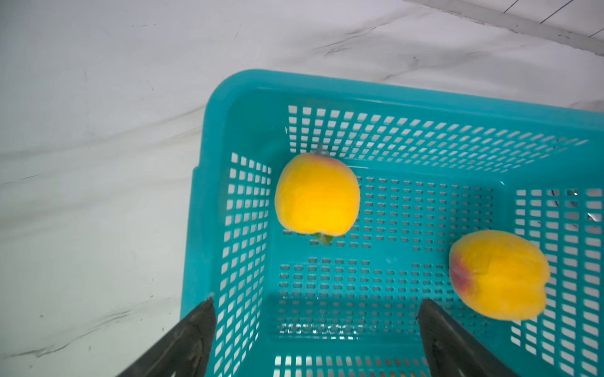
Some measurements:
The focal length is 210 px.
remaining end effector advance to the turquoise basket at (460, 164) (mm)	156
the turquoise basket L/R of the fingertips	right
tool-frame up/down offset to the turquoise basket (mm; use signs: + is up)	6
